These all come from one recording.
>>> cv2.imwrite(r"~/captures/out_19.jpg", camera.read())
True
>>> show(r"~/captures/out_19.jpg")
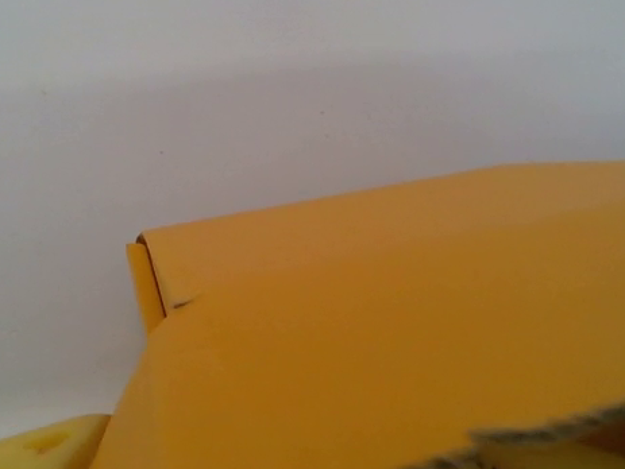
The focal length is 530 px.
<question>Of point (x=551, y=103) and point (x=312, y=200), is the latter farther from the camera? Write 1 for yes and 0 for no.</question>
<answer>0</answer>
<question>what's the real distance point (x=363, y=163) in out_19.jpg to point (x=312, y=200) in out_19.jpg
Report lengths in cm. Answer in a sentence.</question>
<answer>It's about 2.9cm.</answer>
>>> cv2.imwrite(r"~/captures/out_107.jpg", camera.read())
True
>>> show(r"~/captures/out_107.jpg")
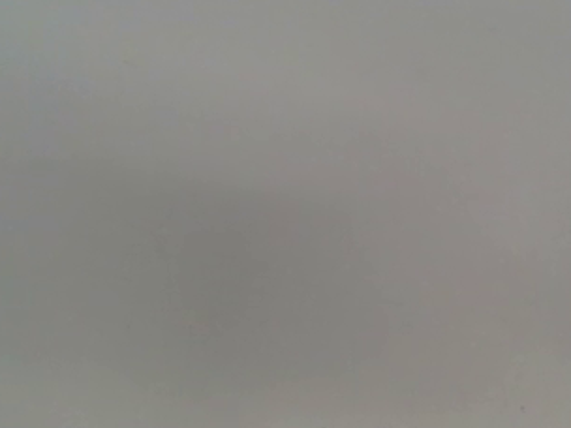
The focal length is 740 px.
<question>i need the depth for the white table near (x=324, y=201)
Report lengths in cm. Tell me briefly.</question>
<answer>Looks like 27.2cm.</answer>
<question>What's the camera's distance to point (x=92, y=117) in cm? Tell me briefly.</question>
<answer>About 27.5cm from the camera.</answer>
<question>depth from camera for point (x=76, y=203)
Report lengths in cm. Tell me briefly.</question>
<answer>Roughly 26.1cm.</answer>
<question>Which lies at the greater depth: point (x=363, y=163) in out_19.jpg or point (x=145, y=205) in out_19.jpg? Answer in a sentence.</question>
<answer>Point (x=363, y=163) in out_19.jpg is further.</answer>
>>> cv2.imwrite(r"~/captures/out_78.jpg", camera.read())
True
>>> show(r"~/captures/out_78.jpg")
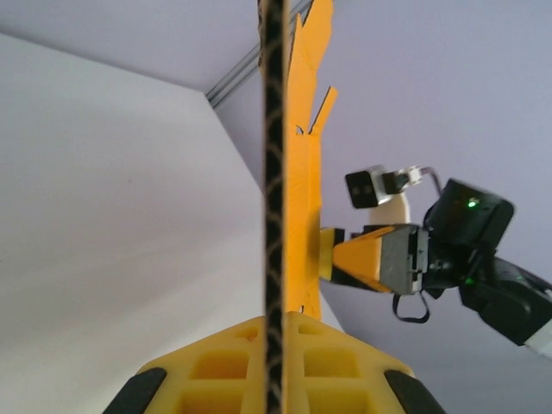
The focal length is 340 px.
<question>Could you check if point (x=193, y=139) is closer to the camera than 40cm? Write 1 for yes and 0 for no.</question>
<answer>0</answer>
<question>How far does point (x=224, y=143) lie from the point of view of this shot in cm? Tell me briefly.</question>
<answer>Roughly 78.9cm.</answer>
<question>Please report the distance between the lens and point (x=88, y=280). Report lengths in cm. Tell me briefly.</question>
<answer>Around 36.1cm.</answer>
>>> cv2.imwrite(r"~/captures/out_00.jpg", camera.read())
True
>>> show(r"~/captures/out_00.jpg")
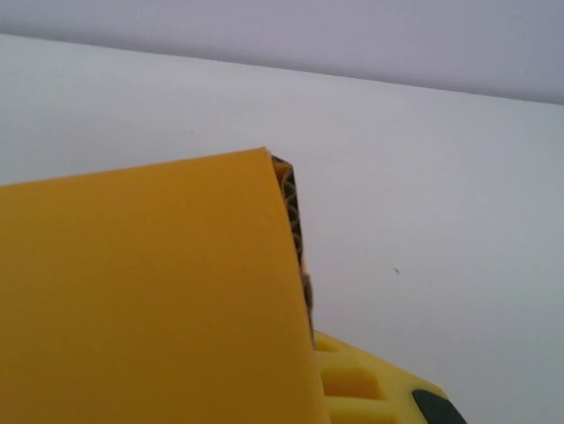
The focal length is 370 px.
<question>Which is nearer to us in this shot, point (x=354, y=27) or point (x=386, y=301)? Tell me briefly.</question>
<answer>Point (x=386, y=301), I think.</answer>
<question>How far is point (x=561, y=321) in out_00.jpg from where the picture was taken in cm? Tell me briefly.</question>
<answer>Around 29.8cm.</answer>
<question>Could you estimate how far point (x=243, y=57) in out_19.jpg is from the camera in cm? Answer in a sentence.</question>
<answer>Point (x=243, y=57) in out_19.jpg sits about 22.6cm away.</answer>
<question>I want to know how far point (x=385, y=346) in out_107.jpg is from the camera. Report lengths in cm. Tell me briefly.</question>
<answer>Somewhere near 25.2cm.</answer>
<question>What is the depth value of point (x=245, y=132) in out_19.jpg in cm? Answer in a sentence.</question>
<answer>That's 21.6cm.</answer>
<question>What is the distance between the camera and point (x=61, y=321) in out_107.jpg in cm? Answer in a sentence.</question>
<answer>Point (x=61, y=321) in out_107.jpg sits about 24.3cm away.</answer>
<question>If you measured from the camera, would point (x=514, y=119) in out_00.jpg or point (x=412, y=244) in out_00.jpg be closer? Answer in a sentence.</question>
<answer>I'd say point (x=412, y=244) in out_00.jpg.</answer>
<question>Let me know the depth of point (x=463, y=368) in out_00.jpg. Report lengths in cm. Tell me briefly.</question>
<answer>Around 26.0cm.</answer>
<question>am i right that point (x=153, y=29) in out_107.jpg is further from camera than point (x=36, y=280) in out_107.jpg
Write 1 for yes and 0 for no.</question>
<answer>1</answer>
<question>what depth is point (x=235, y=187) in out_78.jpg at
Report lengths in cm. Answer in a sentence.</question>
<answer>I'd say 71.6cm.</answer>
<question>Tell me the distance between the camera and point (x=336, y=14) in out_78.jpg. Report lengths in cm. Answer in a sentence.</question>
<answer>That's 69.9cm.</answer>
